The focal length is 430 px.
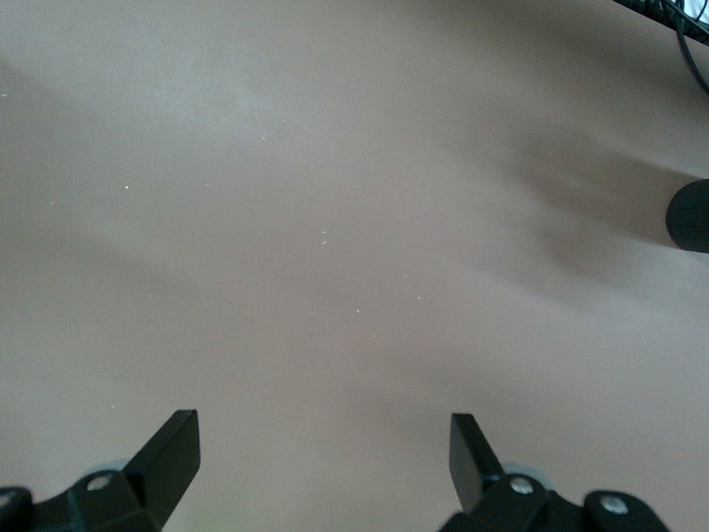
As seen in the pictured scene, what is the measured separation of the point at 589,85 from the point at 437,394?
0.45 m

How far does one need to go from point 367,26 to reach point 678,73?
1.324ft

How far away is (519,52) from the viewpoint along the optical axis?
54.1 centimetres

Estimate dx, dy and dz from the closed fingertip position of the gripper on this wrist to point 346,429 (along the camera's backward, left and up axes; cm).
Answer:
(-44.0, 0.5, -16.9)

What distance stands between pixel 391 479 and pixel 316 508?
118 mm

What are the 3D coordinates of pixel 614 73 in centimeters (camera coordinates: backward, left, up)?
(-54.5, -33.0, 24.9)

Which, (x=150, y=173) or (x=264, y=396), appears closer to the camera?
(x=150, y=173)

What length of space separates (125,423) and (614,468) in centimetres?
70.2

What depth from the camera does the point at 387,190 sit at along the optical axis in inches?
22.14

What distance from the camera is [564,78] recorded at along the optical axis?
0.55 metres

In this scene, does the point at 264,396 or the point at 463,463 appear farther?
the point at 264,396

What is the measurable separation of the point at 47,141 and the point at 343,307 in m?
0.45

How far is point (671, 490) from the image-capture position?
0.62 m

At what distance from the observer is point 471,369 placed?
1.947 ft

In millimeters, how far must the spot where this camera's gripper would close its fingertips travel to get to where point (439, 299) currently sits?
435

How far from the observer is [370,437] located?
23.85 inches

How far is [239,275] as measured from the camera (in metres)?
0.58

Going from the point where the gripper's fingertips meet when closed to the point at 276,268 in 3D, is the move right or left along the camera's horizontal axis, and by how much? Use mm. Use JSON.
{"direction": "left", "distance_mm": 97}

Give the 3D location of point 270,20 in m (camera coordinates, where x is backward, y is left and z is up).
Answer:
(-0.536, 0.109, 0.311)

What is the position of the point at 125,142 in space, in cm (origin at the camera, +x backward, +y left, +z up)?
(-55.4, 30.1, 16.3)

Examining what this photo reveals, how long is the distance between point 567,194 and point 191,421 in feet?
1.82

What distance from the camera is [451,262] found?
575mm

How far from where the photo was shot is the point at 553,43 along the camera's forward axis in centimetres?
54.0

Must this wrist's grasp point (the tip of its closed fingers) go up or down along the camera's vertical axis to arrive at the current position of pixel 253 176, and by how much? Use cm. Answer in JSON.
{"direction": "up", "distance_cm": 17.9}

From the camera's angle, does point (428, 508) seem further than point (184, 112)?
Yes
